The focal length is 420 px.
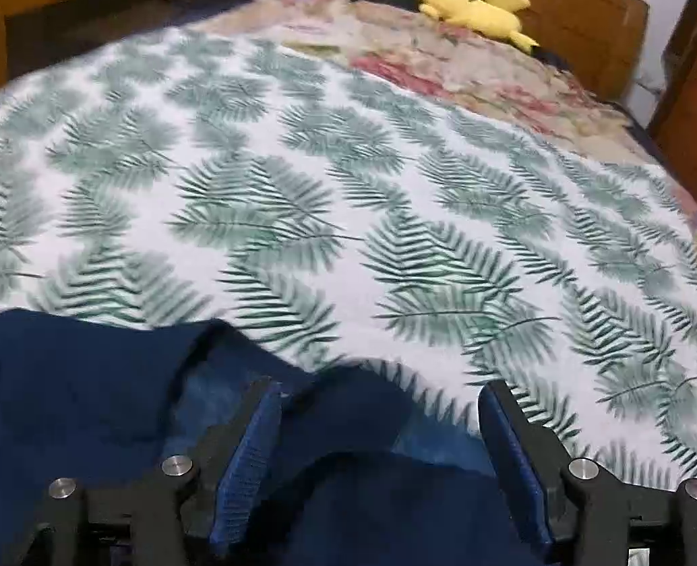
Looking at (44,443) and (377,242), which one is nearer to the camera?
(44,443)

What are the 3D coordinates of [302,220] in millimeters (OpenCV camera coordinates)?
(-44, -59, 393)

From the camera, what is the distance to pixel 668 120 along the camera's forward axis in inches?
42.60

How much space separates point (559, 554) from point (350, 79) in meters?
0.785

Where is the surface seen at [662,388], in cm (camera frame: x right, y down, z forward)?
(31.1, 10.7, 31.7)

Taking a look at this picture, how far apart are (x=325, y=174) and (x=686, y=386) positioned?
470 mm

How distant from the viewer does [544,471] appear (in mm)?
73

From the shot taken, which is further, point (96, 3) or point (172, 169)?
point (96, 3)

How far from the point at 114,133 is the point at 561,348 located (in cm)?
54.8

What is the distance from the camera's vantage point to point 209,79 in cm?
58.6

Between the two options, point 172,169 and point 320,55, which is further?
point 320,55

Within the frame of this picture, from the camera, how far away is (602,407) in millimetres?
295

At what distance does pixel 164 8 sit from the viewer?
3.815ft

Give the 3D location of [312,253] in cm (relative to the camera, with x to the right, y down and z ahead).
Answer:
(-3.2, -2.6, 36.3)

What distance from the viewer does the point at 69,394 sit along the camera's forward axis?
0.206m

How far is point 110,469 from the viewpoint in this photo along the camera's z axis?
0.602 feet

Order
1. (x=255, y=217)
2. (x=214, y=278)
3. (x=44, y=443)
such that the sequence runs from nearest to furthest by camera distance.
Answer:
(x=44, y=443) → (x=214, y=278) → (x=255, y=217)

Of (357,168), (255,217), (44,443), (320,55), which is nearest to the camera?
(44,443)

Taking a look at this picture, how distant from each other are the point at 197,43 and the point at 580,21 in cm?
146.2

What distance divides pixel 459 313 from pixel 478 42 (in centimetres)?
124.2

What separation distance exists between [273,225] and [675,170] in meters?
1.311

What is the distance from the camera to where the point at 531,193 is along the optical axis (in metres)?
0.535

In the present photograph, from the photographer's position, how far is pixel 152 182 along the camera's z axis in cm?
38.4
